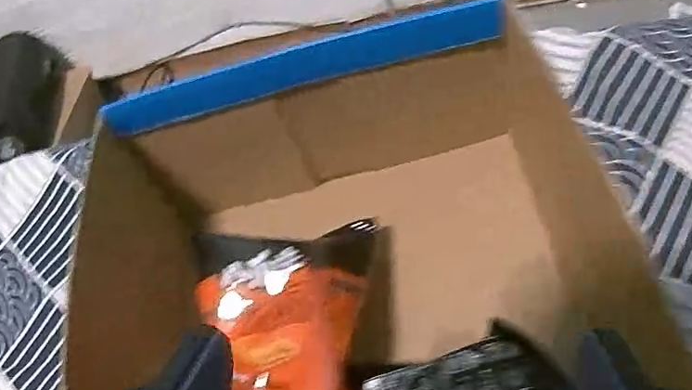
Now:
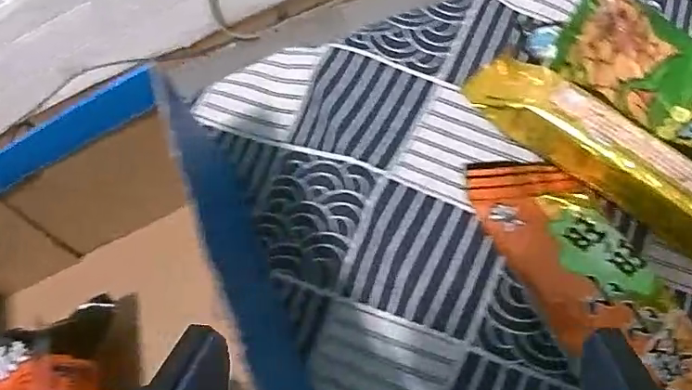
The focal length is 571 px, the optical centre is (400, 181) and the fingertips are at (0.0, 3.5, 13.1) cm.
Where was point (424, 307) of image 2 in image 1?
out of view
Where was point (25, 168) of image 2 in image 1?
[322, 71]
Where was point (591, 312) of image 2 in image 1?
out of view
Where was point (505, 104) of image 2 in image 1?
out of view
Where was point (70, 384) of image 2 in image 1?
[344, 301]
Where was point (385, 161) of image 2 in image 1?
[658, 142]
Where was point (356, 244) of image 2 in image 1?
[637, 209]
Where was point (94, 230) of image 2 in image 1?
[346, 157]
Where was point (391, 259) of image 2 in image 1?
[669, 226]
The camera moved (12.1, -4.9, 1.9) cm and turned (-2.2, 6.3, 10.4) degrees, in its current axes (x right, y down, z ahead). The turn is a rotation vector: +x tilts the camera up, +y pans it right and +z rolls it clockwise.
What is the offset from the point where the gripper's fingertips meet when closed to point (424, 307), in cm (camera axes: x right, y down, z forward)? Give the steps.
In image 1: out of view, so can't triangulate
Depth by eye ~ 27.4 cm
Right of the camera ~ 1.2 cm
Down from the camera ~ 6.2 cm
From the fingertips = (right, down, depth) - fingertips = (1.2, 6.2, 27.4) - (0.0, 3.5, 13.1) = (1.2, 2.7, 14.3) cm
Between the fingers? no
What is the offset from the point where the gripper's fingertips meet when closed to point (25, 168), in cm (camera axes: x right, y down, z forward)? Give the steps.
In image 1: (322, 71)
Lens distortion: too large to triangulate
Depth by eye ~ 25.6 cm
Right of the camera ~ -20.0 cm
Down from the camera ~ -0.7 cm
From the fingertips = (right, down, depth) - fingertips = (-20.0, -0.7, 25.6) - (0.0, 3.5, 13.1) = (-20.0, -4.2, 12.5) cm
Between the fingers? no
